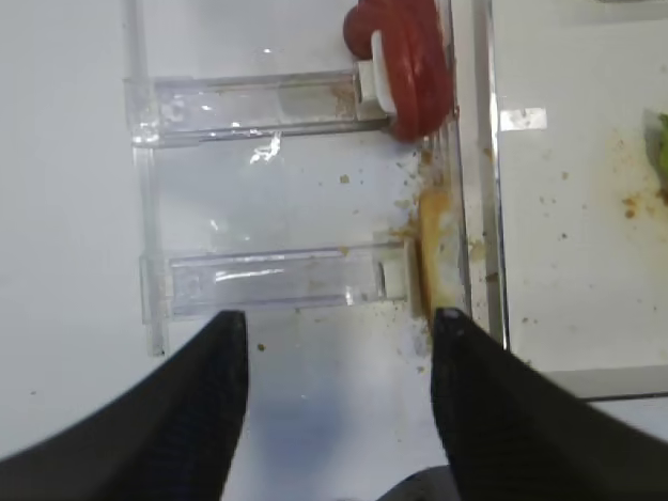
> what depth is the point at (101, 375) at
The depth is 307 mm.
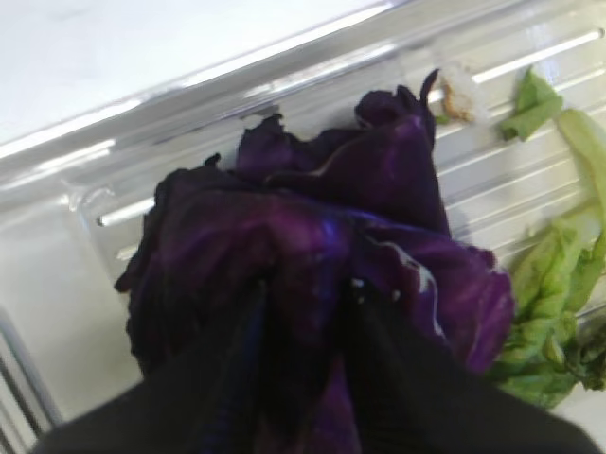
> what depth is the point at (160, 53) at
The depth is 125 mm.
